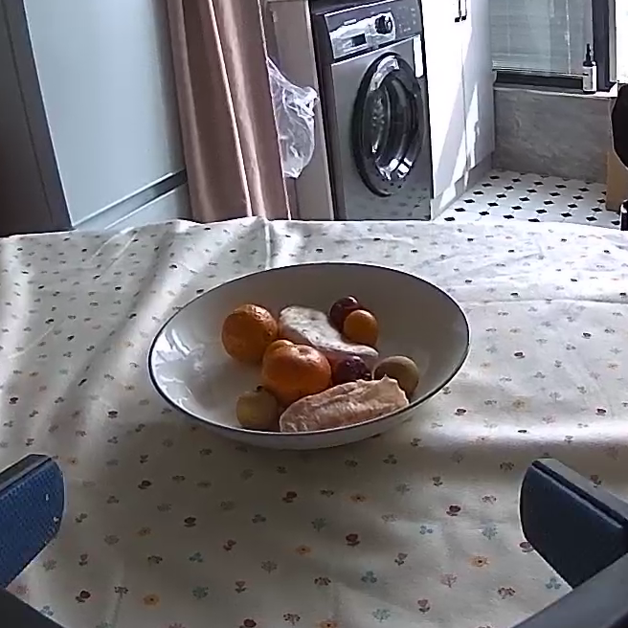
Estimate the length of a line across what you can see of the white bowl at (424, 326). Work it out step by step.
True size ≈ 20.5 cm
Opposite edges: (149, 356), (465, 356)
Size in pixels = 465 − 149 = 316 px
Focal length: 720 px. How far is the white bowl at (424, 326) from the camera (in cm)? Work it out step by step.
Depth = focal length × true size / size in pixels = 720 × 20.5 / 316 = 46.7 cm
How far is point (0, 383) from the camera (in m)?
0.51
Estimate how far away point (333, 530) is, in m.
0.36
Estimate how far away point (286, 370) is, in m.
0.43
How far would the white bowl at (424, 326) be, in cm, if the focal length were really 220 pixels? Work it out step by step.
Depth = focal length × true size / size in pixels = 220 × 20.5 / 316 = 14.3 cm
